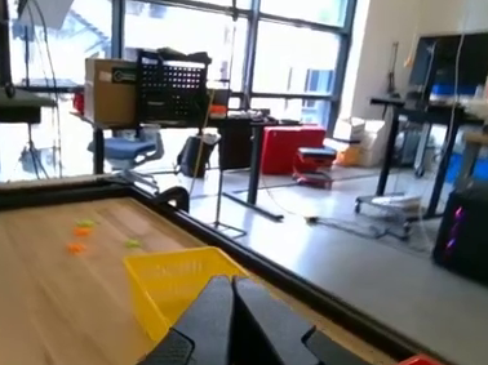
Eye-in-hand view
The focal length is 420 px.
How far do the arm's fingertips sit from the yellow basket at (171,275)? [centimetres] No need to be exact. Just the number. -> 35
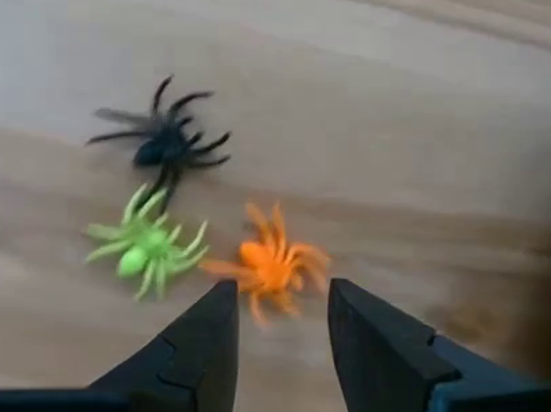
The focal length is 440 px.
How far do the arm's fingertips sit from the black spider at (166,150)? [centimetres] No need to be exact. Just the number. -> 5
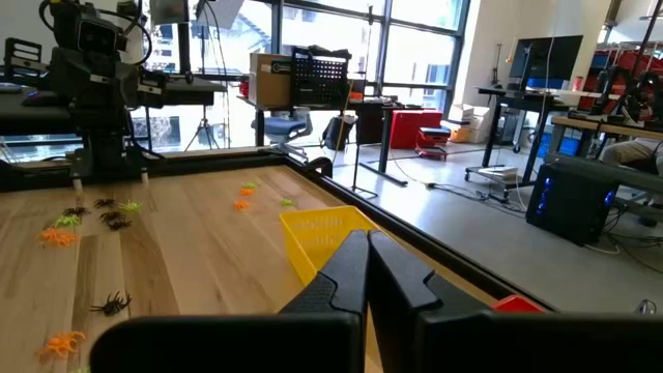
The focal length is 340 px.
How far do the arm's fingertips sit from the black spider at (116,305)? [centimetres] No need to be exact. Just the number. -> 34
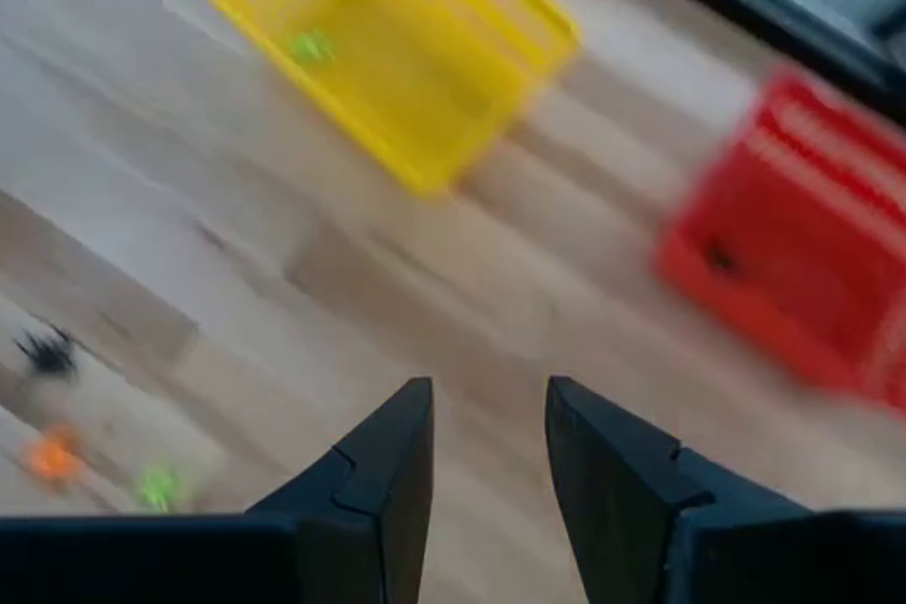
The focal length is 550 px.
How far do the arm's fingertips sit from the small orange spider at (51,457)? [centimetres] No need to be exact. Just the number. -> 27
